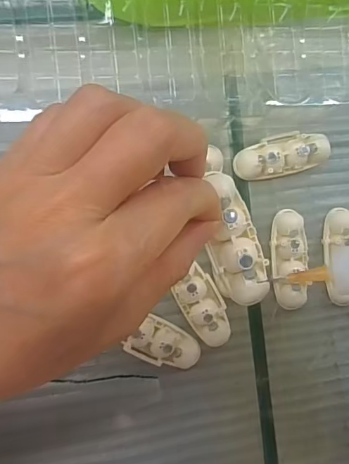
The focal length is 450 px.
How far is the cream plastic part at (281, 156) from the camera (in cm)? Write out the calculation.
Endpoints: (233, 169), (330, 143)
Real size ≈ 6.5 cm
Apparent size = √((330 - 233)² + (169 - 143)²) = 100 px
Depth = focal length × real size / apparent size = 450 × 6.5 / 100 = 29.2 cm
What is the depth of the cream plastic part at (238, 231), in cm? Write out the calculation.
Endpoints: (208, 172), (252, 306)
Real size ≈ 6.5 cm
Apparent size = √((252 - 208)² + (306 - 172)²) = 141 px
Depth = focal length × real size / apparent size = 450 × 6.5 / 141 = 20.7 cm
